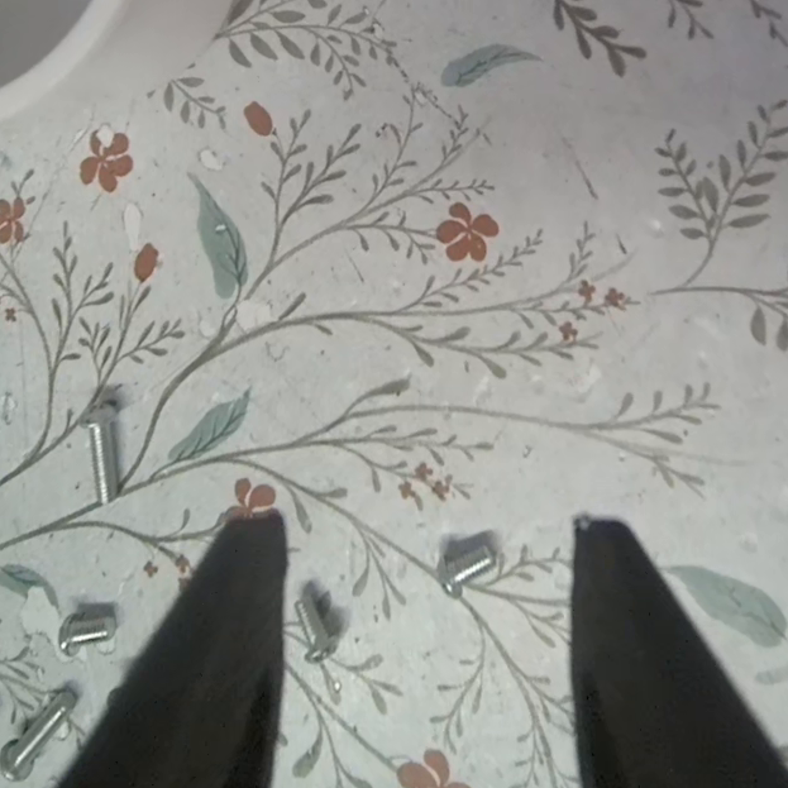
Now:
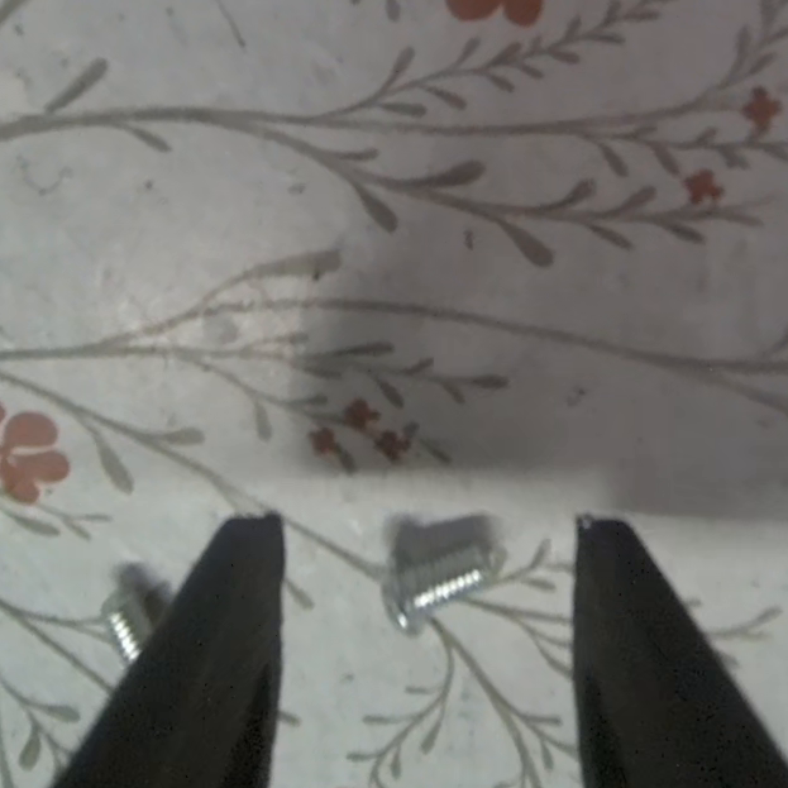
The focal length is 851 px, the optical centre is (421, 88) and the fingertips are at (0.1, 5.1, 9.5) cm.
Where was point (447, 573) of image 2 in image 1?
[473, 571]
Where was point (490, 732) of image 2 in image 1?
[510, 693]
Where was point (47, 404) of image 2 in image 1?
[271, 479]
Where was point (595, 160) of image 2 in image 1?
[518, 321]
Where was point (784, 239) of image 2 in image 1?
[610, 354]
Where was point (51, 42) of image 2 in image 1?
[282, 286]
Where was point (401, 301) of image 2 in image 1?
[438, 404]
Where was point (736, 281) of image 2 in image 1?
[592, 379]
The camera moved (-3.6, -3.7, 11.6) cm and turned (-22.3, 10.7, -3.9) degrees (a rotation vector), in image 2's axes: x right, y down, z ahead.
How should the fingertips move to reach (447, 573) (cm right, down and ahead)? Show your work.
In image 1: (473, 571)
Lens distortion: small
Without the rotation = (473, 571) rotated by (22.3, -10.7, 3.9) degrees = (296, 195)
Disparity in y = 195 - 573 = -378 px
Pixels from centre = 195 - 88 = 107 px
Depth = (focal length × move down - pixels from centre × move ahead) / disparity = (851 × (-3.7) - 107 × 11.6) / (-378) = (-3148.7 - 1241.2) / (-378) = -4389.9 / (-378) = 11.6 cm
Right of the camera ≈ 0.4 cm
Down from the camera ≈ 6.2 cm
Offset = (right, down, depth) - fingertips = (0.4, 6.2, 11.6) - (0.1, 5.1, 9.5) = (0.3, 1.1, 2.1) cm
Between the fingers? no
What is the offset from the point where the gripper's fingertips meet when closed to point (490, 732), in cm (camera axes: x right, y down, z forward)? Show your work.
In image 1: (510, 693)
Lens distortion: small
Without the rotation = (510, 693) rotated by (22.3, -10.7, 3.9) degrees = (323, 285)
Disparity in y = 285 - 732 = -447 px
Pixels from centre = 285 - 88 = 197 px
Depth = (focal length × move down - pixels from centre × move ahead) / disparity = (851 × (-3.7) - 197 × 11.6) / (-447) = (-3148.7 - 2285.2) / (-447) = -5433.9 / (-447) = 12.2 cm
Right of the camera ≈ 1.0 cm
Down from the camera ≈ 8.6 cm
Offset = (right, down, depth) - fingertips = (1.0, 8.6, 12.2) - (0.1, 5.1, 9.5) = (0.9, 3.5, 2.7) cm
Between the fingers? no
